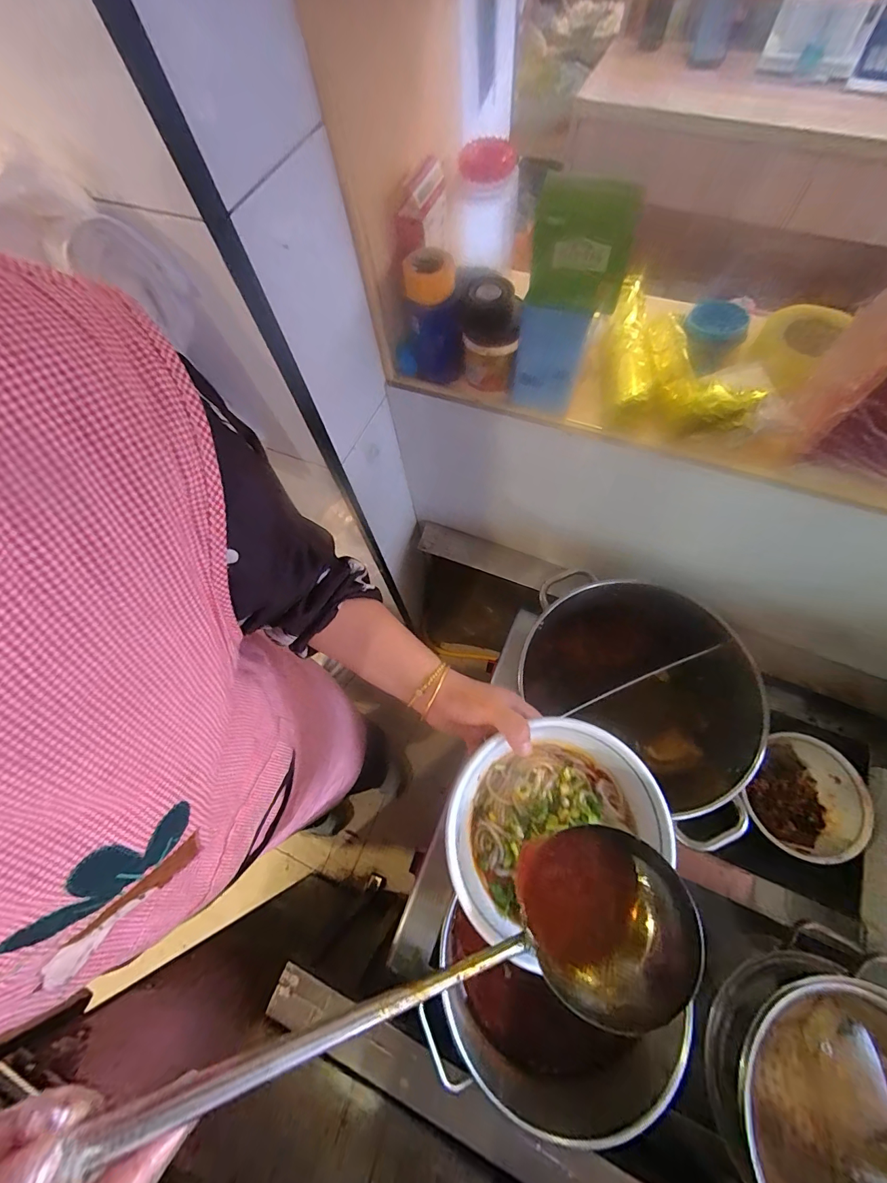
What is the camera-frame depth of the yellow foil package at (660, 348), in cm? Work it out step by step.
Edges: (600, 393), (768, 393)
True size across the view ≈ 23.2 cm
Apparent size = 768 - 600 = 168 px
Focal length ≈ 420 px
Depth = focal length * true size / apparent size = 420 * 23.2 / 168 = 58.0 cm
